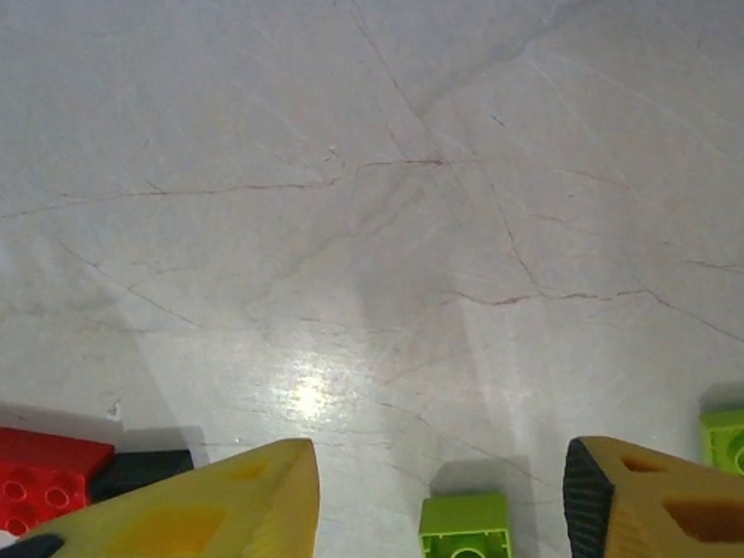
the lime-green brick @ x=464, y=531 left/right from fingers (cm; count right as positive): 0.9
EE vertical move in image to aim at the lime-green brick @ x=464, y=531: down
